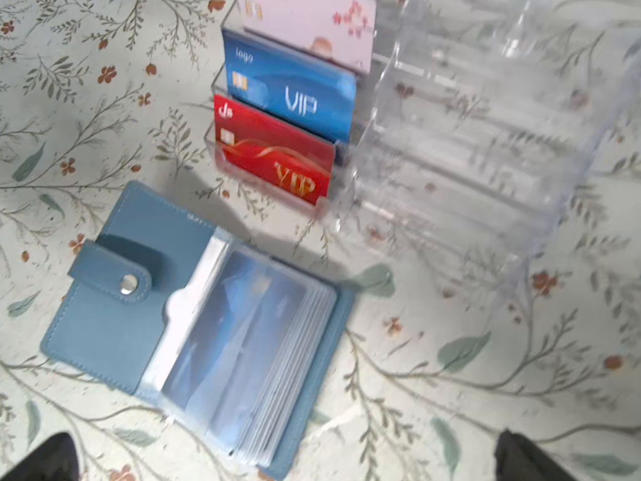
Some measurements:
If the picture were mirrored top-to-bottom, would the blue credit card at (242, 331) then sit nearer the top edge than the blue VIP card at (288, 88)? Yes
A graduated filter darkens the photo progressively toward its top edge. Which of the blue VIP card at (288, 88) or the blue credit card at (242, 331) gets darkened more? The blue VIP card
